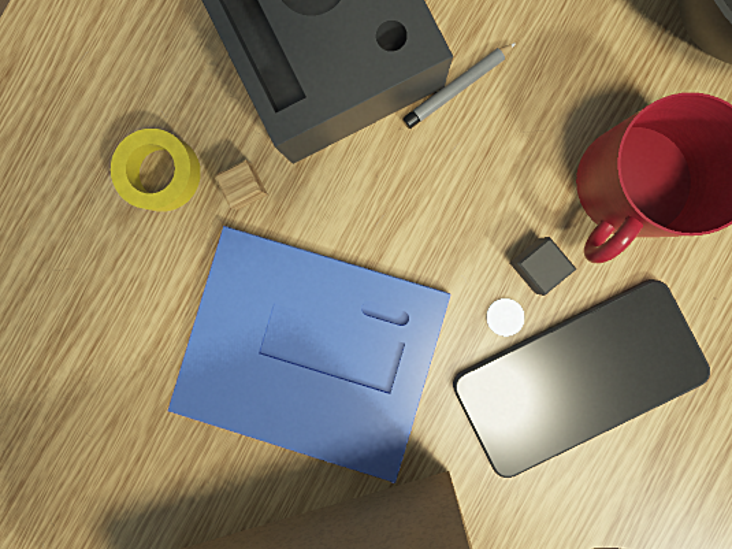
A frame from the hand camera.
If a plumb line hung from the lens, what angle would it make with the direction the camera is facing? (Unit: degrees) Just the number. 3
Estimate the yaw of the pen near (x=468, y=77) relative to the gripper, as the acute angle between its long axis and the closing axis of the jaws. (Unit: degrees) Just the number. 35
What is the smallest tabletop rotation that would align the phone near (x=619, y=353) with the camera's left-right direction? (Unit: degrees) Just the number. 26
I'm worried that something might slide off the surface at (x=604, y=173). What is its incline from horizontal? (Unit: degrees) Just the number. 89
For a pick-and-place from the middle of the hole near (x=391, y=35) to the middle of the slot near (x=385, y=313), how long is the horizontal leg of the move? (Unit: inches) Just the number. 6
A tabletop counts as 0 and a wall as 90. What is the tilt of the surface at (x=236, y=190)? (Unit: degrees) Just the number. 1
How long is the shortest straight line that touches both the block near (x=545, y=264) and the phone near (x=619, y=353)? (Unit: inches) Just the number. 1
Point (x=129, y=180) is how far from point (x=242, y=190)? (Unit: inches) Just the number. 3
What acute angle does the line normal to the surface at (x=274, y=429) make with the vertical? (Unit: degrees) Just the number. 0
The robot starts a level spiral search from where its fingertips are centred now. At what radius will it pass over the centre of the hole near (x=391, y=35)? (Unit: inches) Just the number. 7
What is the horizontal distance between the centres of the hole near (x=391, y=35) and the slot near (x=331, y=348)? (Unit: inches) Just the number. 7
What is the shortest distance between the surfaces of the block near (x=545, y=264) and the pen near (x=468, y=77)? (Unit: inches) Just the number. 4
